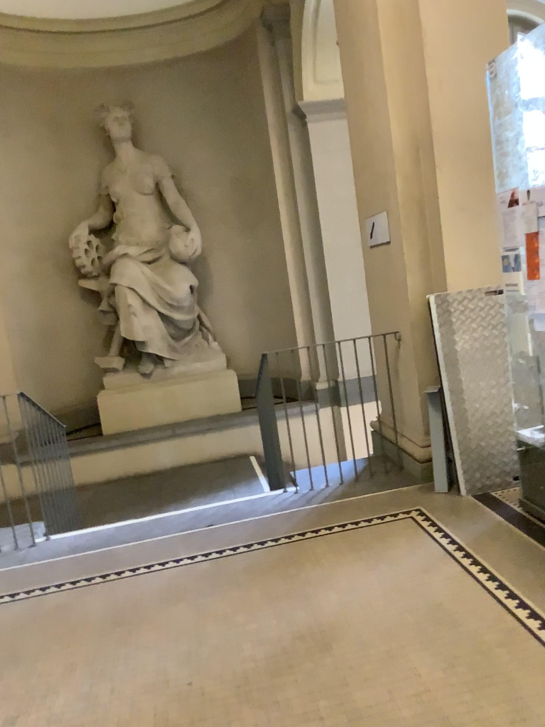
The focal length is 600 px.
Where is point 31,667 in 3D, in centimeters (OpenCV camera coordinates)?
(-102, 129, 253)

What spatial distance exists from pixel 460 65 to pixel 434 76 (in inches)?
6.8

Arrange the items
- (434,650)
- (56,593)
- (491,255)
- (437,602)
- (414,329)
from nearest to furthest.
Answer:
(434,650)
(437,602)
(56,593)
(491,255)
(414,329)

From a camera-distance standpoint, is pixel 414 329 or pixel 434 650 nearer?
pixel 434 650

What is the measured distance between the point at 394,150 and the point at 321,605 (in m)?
2.76

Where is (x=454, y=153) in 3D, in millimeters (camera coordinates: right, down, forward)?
(1112, -1280, 3682)

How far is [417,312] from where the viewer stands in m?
3.92

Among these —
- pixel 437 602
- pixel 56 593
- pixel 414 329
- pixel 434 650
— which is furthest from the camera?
pixel 414 329

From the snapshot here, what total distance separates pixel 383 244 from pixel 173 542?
7.98ft

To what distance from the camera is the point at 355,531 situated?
3.39 m

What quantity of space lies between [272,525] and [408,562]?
95cm

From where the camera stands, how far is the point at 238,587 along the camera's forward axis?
9.71 feet

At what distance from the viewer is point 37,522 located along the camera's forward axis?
3949mm

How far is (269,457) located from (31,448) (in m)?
1.59

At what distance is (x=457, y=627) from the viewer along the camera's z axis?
2.37 metres

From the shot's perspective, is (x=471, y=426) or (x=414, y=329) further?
(x=414, y=329)

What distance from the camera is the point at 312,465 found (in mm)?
4215

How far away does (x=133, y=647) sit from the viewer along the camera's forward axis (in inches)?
101

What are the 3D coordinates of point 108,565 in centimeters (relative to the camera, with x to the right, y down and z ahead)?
(-94, 115, 339)

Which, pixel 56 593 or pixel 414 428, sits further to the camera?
pixel 414 428

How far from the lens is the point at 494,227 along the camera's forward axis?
349 cm

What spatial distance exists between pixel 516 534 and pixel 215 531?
67.2 inches

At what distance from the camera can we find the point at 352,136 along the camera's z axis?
4.18 meters
